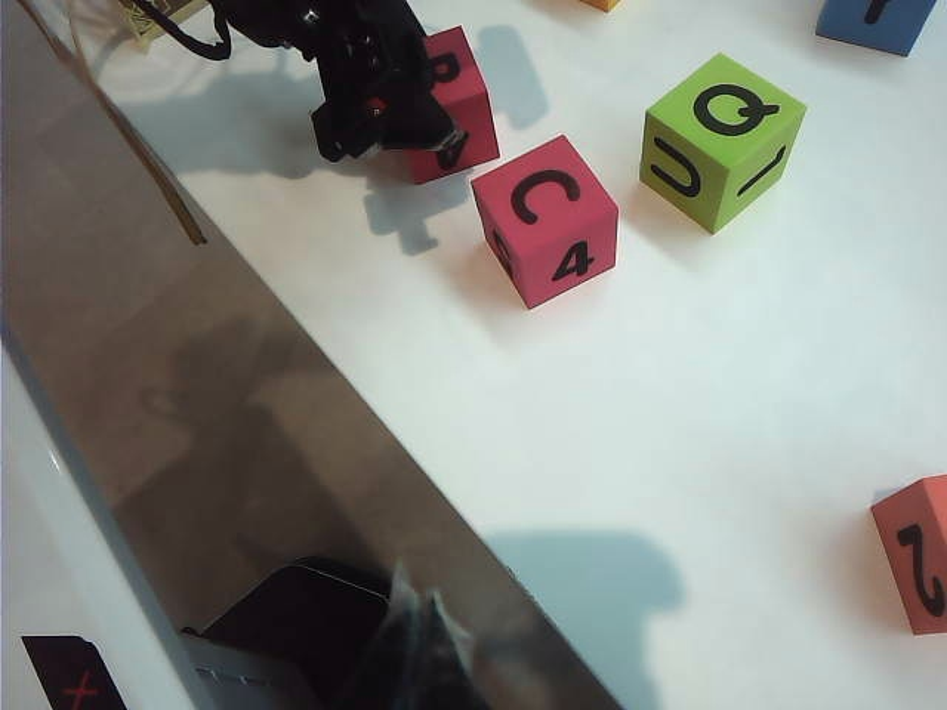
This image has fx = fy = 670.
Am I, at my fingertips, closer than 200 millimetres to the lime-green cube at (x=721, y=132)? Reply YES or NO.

NO

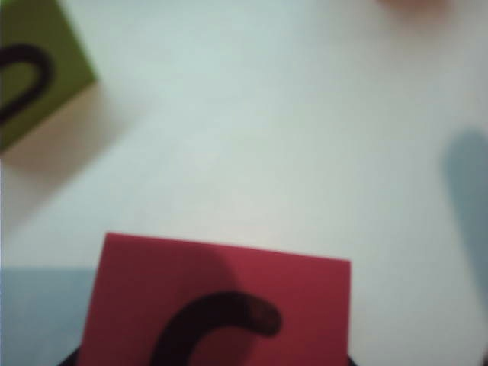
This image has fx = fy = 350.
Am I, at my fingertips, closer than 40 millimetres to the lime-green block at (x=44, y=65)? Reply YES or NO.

NO

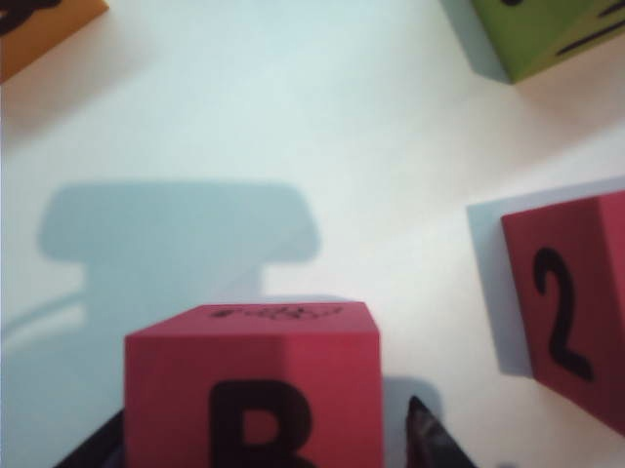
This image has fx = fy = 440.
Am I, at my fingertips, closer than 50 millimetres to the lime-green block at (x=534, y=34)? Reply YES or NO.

NO

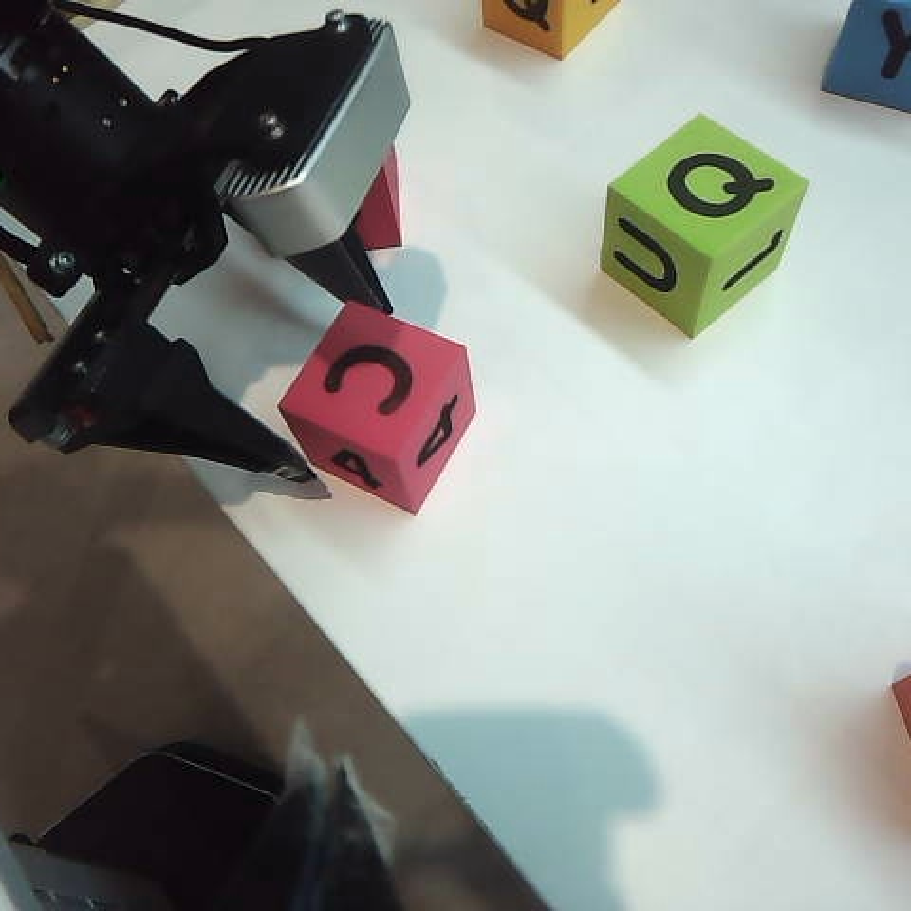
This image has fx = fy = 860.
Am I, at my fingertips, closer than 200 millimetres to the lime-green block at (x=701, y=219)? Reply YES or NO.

NO

